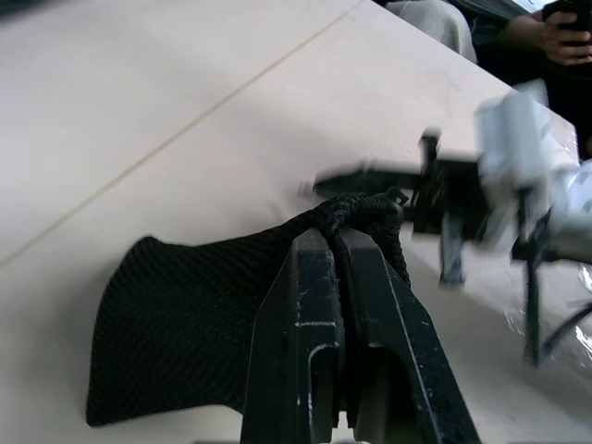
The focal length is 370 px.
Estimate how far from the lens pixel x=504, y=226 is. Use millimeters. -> 202 mm
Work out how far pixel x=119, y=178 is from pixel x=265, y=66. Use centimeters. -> 20.7 cm
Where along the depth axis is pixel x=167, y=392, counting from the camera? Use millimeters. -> 153 mm
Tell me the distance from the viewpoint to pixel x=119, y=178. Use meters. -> 0.241 m
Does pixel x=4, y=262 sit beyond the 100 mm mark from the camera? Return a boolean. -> true
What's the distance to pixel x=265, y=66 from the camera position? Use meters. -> 0.375 m
